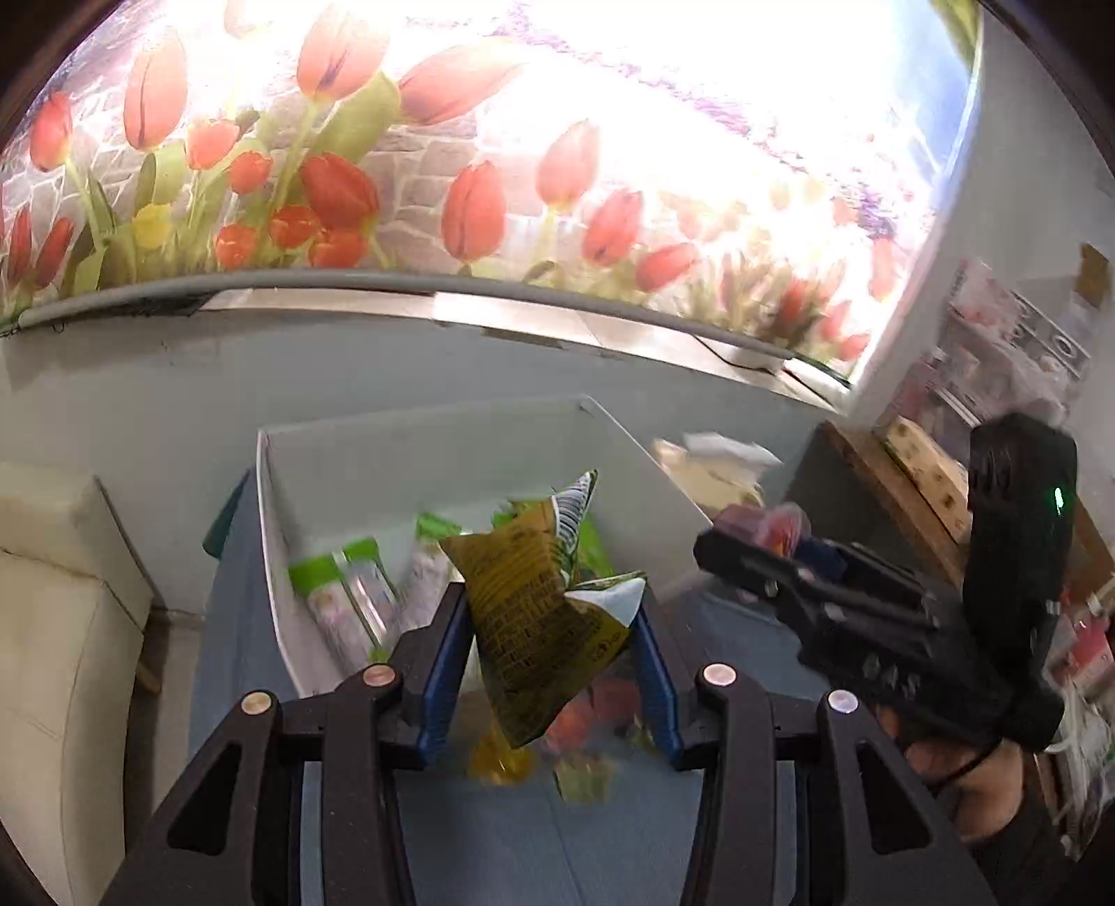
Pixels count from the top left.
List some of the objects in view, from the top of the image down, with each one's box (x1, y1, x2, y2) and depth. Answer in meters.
- white storage box: [256, 397, 709, 696], 0.300 m
- green snack package: [399, 512, 463, 631], 0.303 m
- green snack package: [341, 537, 400, 662], 0.291 m
- green snack package: [289, 554, 375, 675], 0.289 m
- yellow wrapped candy: [468, 721, 535, 786], 0.235 m
- green snack package: [553, 753, 614, 804], 0.244 m

